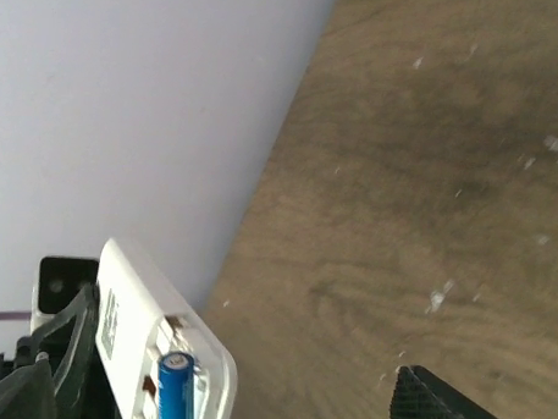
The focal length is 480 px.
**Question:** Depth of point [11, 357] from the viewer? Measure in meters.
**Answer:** about 0.614 meters

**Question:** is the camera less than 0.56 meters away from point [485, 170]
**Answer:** yes

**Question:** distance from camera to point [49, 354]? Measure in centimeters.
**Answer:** about 24.6 centimeters

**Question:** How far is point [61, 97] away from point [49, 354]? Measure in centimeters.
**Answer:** about 42.7 centimeters

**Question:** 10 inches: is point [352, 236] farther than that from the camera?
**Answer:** yes

